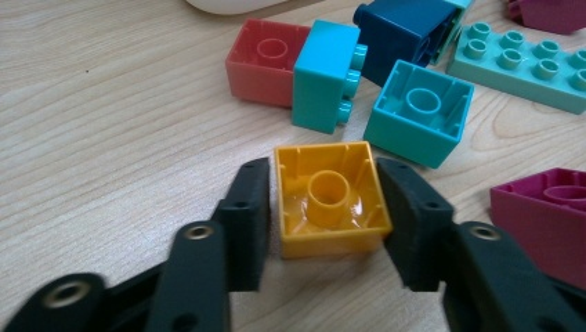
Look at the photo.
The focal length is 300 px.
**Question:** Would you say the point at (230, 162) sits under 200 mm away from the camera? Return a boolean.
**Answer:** true

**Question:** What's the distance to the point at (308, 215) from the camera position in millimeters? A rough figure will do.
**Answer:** It's roughly 91 mm from the lens.

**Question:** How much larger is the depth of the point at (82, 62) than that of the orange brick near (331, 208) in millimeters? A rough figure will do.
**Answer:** Just about 66 mm.

